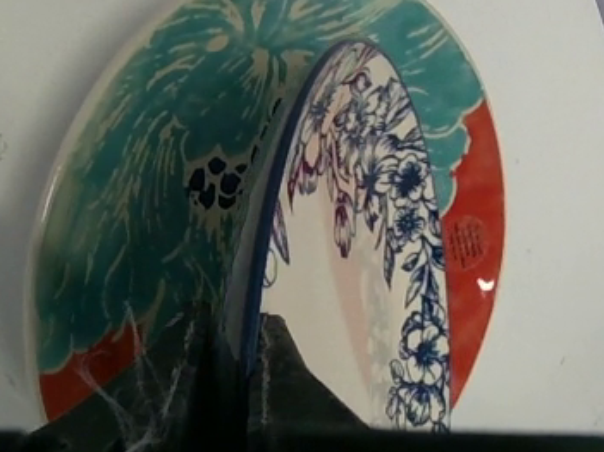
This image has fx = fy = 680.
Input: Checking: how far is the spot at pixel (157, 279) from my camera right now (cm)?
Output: 20.8 centimeters
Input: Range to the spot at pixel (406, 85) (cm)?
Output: 26.4 centimeters
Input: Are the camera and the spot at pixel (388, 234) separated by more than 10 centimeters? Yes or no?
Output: yes
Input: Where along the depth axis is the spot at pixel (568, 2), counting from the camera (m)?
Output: 0.365 meters
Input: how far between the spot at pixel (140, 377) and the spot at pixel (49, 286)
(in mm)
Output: 85 millimeters
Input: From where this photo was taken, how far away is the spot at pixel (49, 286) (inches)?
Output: 6.9 inches
